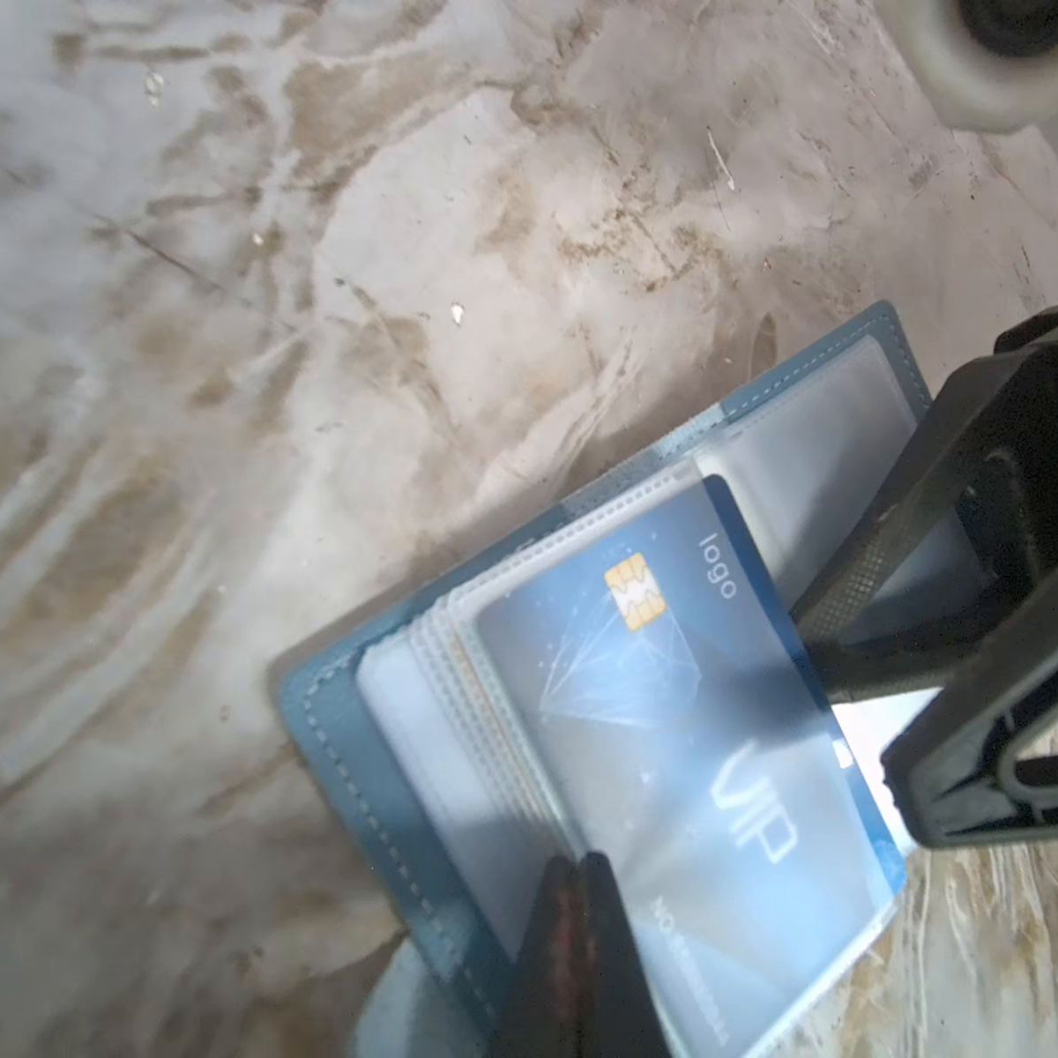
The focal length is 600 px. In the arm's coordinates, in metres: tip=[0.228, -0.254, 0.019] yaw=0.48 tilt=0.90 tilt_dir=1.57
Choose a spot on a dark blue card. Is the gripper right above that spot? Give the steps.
Dark blue card: pixel (654, 698)
Spot straight below the gripper: (536, 888)
Gap right in the picture ≈ 0.013 m
Gap up in the picture ≈ 0.029 m
Picture right, in the arm's axes = (cos(yaw), sin(yaw)) = (cos(0.48), sin(0.48)) = (0.887, 0.462)
Picture up, in the arm's axes = (-sin(yaw), cos(yaw)) = (-0.462, 0.887)
Move = gap right × picture right + gap up × picture up = 0.013 × (0.887, 0.462) + 0.029 × (-0.462, 0.887) = (-0.002, 0.032) m
New position = tip + move = (0.228, -0.254) + (-0.002, 0.032) = (0.226, -0.222) m
Distance to move = √((-0.002)² + 0.032²) = 0.032 m
Lined up (within 0.02 m)? 0.032 ≥ 0.02, so no
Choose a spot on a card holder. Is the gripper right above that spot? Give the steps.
Card holder: pixel (337, 733)
Spot straight below the gripper: (536, 888)
Gap right in the picture ≈ -0.035 m
Gap up in the picture ≈ 0.023 m
Picture right, in the arm's axes = (cos(yaw), sin(yaw)) = (cos(0.48), sin(0.48)) = (0.887, 0.462)
Picture up, in the arm's axes = (-sin(yaw), cos(yaw)) = (-0.462, 0.887)
Move = gap right × picture right + gap up × picture up = -0.035 × (0.887, 0.462) + 0.023 × (-0.462, 0.887) = (-0.042, 0.004) m
New position = tip + move = (0.228, -0.254) + (-0.042, 0.004) = (0.186, -0.250) m
Distance to move = √((-0.042)² + 0.004²) = 0.042 m
Lined up (within 0.02 m)? 0.042 ≥ 0.02, so no
